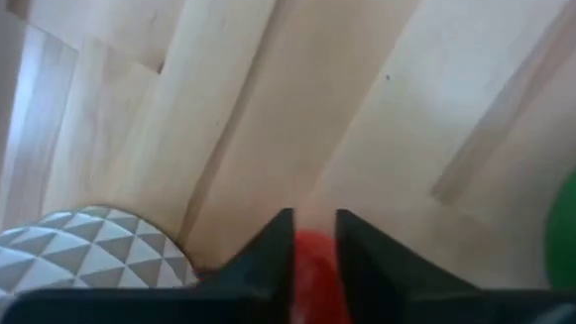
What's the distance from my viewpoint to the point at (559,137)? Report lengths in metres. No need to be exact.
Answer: 0.14m or so.
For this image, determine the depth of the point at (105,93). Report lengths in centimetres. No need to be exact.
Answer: The depth is 17cm.
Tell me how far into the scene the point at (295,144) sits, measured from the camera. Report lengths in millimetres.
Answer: It's roughly 159mm from the lens.
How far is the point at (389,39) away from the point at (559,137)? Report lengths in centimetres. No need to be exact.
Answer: Around 8cm.
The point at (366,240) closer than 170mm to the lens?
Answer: Yep
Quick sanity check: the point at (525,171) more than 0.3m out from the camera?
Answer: Nope
